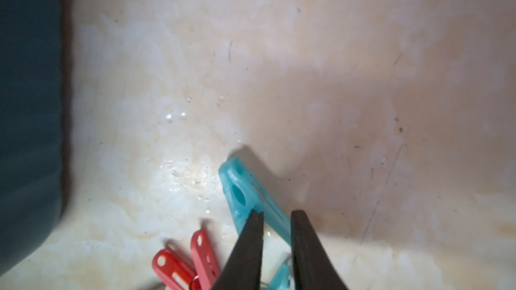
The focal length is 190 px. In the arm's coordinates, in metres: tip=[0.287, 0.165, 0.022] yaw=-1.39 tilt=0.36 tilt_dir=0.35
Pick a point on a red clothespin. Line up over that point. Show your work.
Red clothespin: pixel (208, 269)
Going straight down, the gripper lands at: (283, 221)
Gap right in the image ≈ -0.042 m
Gap up in the image ≈ -0.027 m
Image right, in the arm's axes = (cos(yaw), sin(yaw)) = (cos(-1.39), sin(-1.39)) = (0.180, -0.984)
Image up, in the arm's axes = (-sin(yaw), cos(yaw)) = (0.984, 0.180)
Move = gap right · image right + gap up · image up = -0.042 · (0.180, -0.984) + (-0.027) · (0.984, 0.180) = (-0.034, 0.036) m
New position = tip + move = (0.287, 0.165) + (-0.034, 0.036) = (0.253, 0.201) m
Distance to move = √((-0.034)² + 0.036²) = 0.050 m
Lined up to begin with (within 0.02 m)? 0.050 ≥ 0.02, so no
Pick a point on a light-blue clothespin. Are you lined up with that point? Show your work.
Light-blue clothespin: pixel (247, 197)
Going straight down, the gripper lands at: (283, 221)
Gap right in the image ≈ -0.019 m
Gap up in the image ≈ 0.015 m
Image right, in the arm's axes = (cos(yaw), sin(yaw)) = (cos(-1.39), sin(-1.39)) = (0.180, -0.984)
Image up, in the arm's axes = (-sin(yaw), cos(yaw)) = (0.984, 0.180)
Move = gap right · image right + gap up · image up = -0.019 · (0.180, -0.984) + 0.015 · (0.984, 0.180) = (0.011, 0.021) m
New position = tip + move = (0.287, 0.165) + (0.011, 0.021) = (0.298, 0.186) m
Distance to move = √(0.011² + 0.021²) = 0.024 m
Lined up (within 0.02 m)? 0.024 ≥ 0.02, so no
